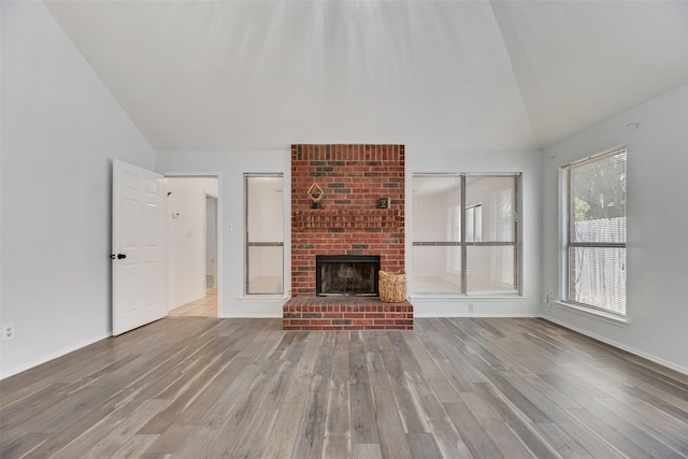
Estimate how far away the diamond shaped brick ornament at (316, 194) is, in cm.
424.2
